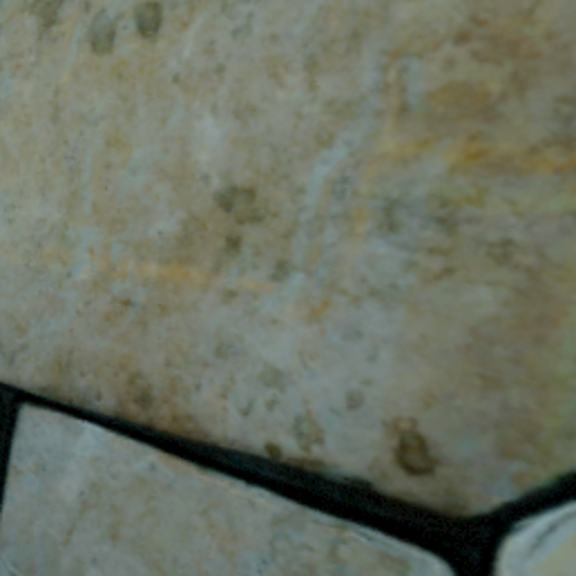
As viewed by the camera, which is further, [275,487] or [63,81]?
[63,81]

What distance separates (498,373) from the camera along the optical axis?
494 millimetres

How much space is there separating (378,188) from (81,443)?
33cm

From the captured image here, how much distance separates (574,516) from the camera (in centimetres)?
47

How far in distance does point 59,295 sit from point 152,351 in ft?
0.38

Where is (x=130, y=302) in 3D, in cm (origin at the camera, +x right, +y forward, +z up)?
(-14, 61, -1)

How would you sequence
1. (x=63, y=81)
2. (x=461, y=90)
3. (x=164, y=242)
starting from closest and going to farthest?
(x=461, y=90) → (x=164, y=242) → (x=63, y=81)

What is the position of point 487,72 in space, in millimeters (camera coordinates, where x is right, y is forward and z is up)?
(119, 512, 134)

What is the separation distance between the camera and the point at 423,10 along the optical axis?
0.53 meters

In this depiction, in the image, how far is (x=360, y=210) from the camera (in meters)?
0.54

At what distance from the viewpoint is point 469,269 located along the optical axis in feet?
1.66

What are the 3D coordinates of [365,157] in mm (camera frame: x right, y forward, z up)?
(47, 538, 89)

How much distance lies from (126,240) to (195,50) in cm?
16

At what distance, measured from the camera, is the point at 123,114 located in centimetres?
62

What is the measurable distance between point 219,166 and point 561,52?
24 centimetres

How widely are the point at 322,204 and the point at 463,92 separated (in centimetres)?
11

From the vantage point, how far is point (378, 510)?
0.51 meters

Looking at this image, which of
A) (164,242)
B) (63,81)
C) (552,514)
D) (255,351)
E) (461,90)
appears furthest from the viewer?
(63,81)

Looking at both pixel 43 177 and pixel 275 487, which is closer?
pixel 275 487

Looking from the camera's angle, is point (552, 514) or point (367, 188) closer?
point (552, 514)

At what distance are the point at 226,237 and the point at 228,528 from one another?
231mm

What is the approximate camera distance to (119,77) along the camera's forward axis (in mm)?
625

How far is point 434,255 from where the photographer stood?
0.51 metres
